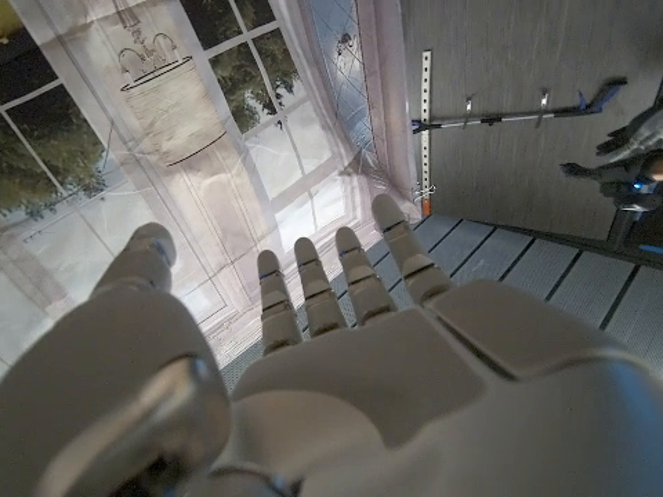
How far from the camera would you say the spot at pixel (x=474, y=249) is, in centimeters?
187.2 cm.
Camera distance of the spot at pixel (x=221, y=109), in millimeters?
483 mm.
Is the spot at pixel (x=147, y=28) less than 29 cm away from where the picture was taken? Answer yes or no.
No.
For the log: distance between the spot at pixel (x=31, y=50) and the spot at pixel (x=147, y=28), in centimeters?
13.9 cm.
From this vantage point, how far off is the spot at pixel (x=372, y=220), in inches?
32.0 in.
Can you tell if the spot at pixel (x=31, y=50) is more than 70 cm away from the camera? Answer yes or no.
No.
